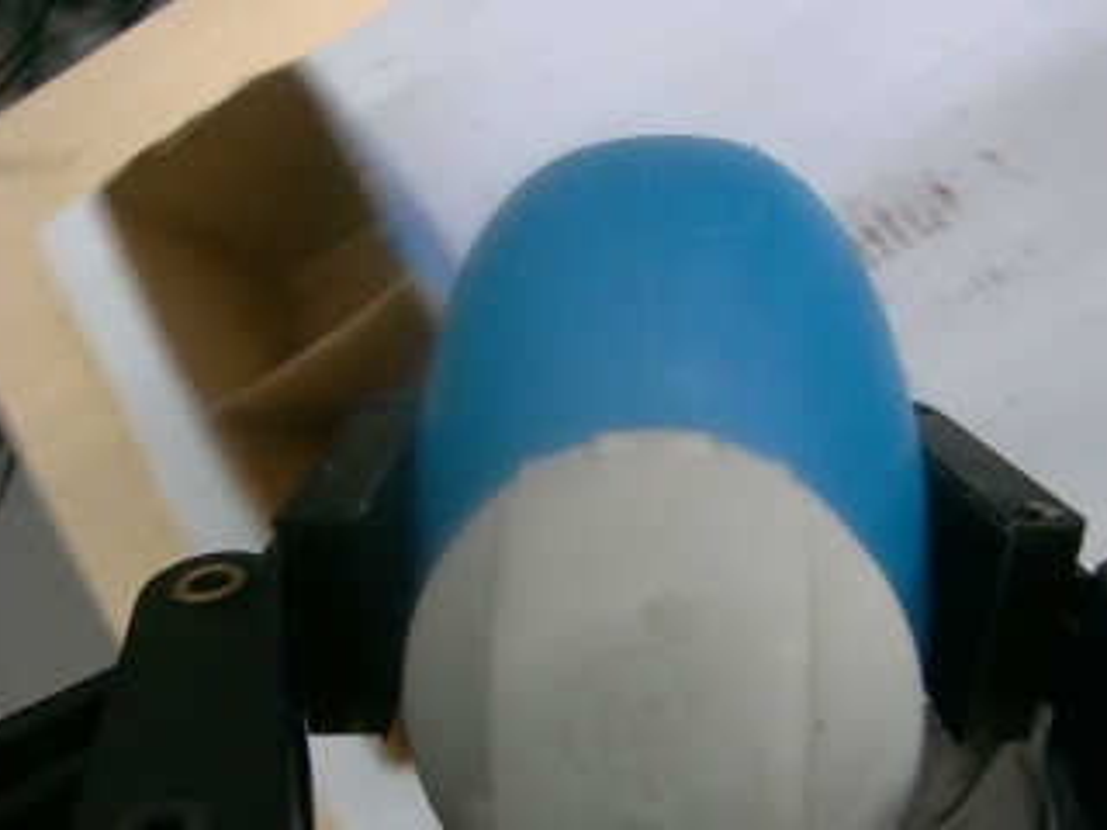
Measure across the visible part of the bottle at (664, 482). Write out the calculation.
True size: about 5.4 cm
Opposite edges: (420, 482), (921, 482)
Apparent size = 921 - 420 = 501 px
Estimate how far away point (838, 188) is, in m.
0.422
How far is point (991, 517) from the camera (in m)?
0.074
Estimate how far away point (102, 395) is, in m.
0.481
